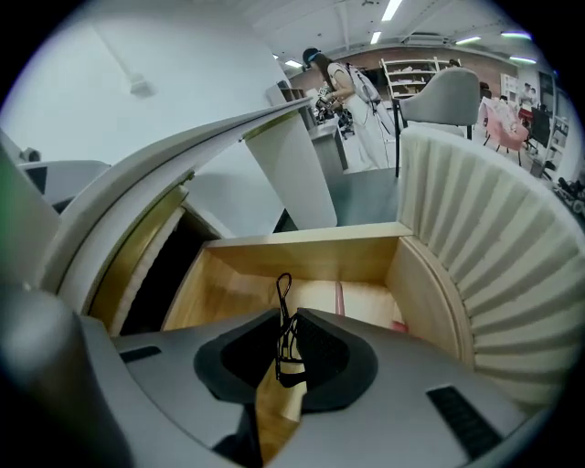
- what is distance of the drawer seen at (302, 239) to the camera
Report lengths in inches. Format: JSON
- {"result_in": 5.0}
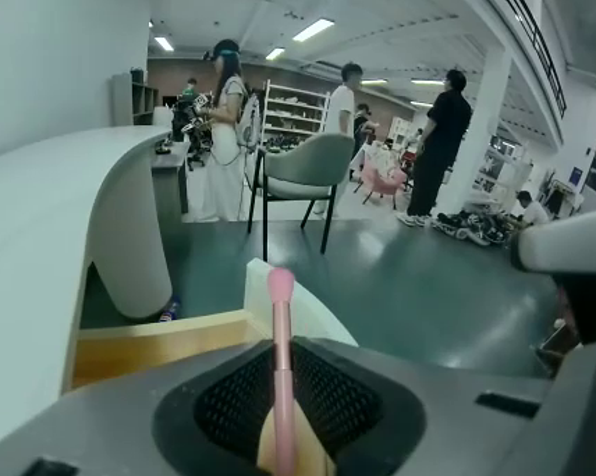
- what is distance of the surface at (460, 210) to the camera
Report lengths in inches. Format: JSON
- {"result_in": 104.3}
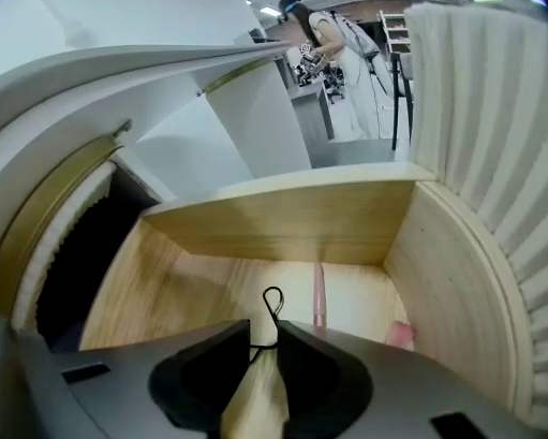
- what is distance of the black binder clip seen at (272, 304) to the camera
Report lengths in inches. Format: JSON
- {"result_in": 5.7}
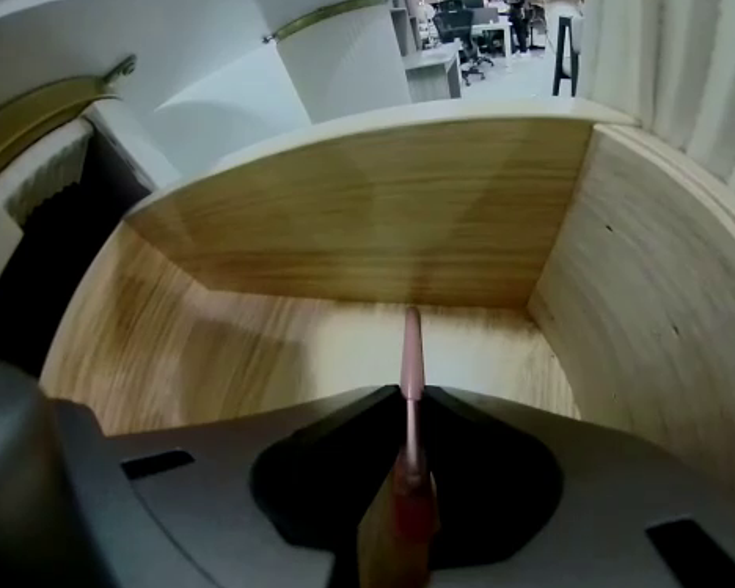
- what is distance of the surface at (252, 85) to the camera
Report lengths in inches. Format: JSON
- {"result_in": 22.2}
